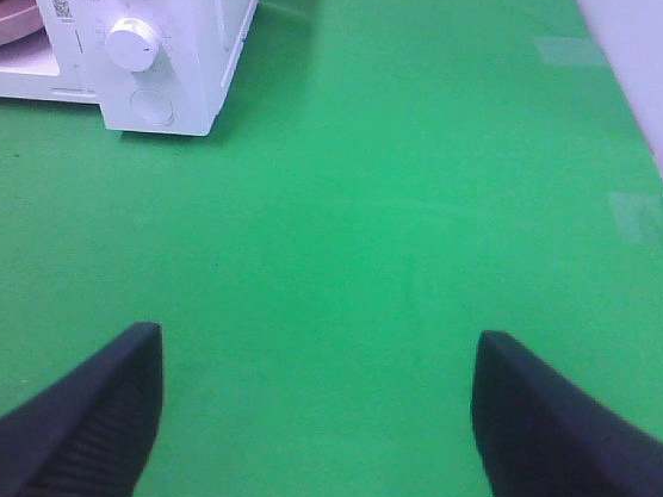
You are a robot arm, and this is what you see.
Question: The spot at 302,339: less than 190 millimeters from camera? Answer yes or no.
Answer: no

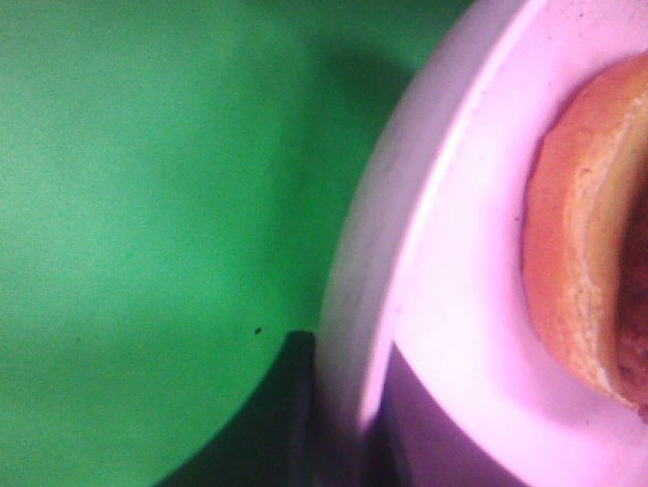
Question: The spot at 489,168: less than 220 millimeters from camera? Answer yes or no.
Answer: yes

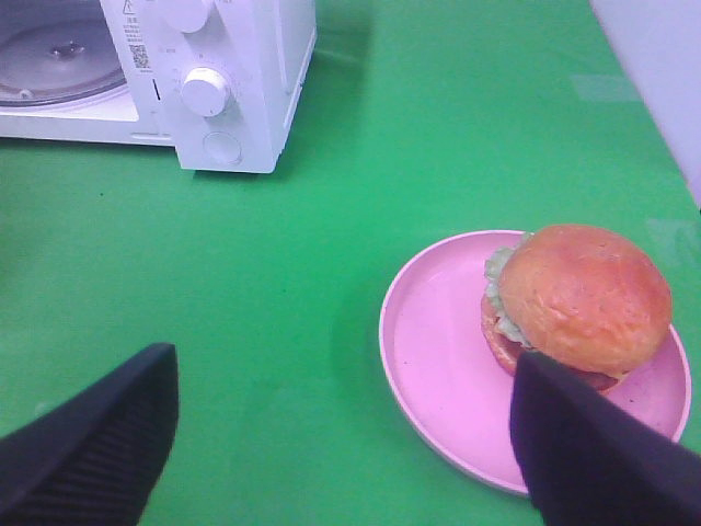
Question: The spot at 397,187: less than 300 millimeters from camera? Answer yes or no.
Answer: no

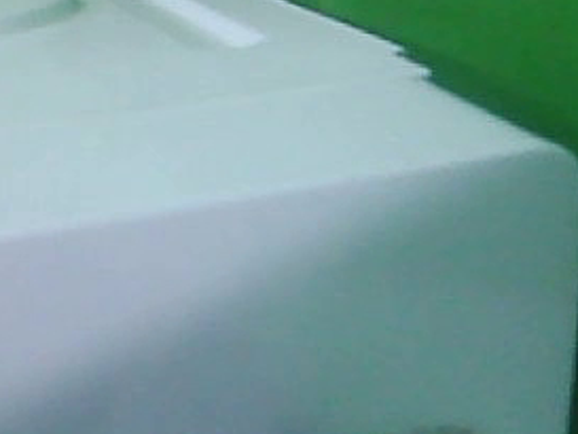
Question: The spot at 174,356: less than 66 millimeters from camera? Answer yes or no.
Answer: no

